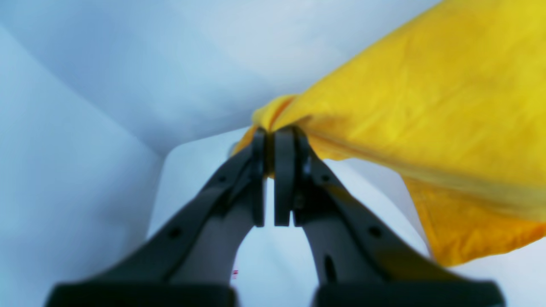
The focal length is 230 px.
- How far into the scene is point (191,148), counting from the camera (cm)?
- 70.6cm or so.
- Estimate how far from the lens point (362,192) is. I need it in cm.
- Approximately 42.2cm.
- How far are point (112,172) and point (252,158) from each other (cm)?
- ~66.7cm
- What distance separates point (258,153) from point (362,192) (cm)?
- Around 37.1cm.
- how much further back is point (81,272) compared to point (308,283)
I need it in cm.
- 12.2cm behind.
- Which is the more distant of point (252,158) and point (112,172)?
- Point (112,172) is deeper.
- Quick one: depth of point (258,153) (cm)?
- Maybe 9.5cm.
